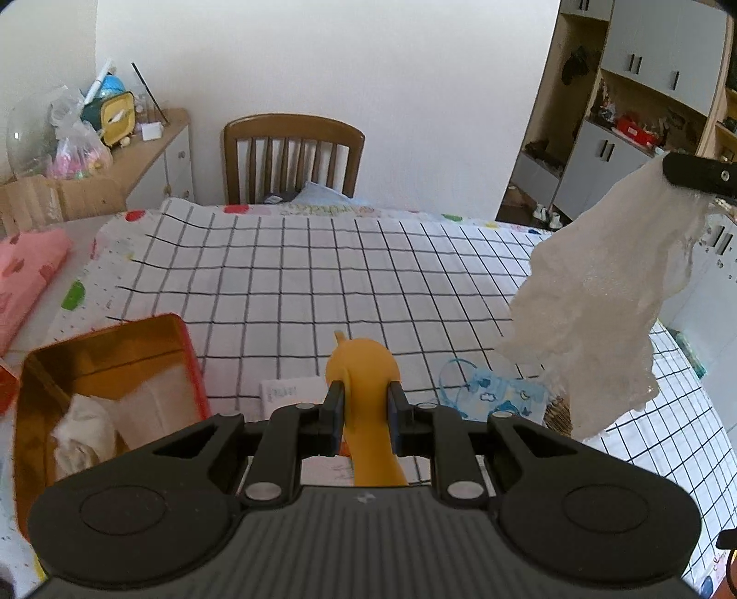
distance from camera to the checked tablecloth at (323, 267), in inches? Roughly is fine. 18 inches.
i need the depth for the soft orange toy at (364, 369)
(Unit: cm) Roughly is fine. 15 centimetres.
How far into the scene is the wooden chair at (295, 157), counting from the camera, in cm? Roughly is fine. 107 centimetres.
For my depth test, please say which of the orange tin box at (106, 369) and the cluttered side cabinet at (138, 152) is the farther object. The cluttered side cabinet.
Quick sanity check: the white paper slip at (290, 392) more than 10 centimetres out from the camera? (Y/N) Y.
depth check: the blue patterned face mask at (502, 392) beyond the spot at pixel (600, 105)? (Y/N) N.
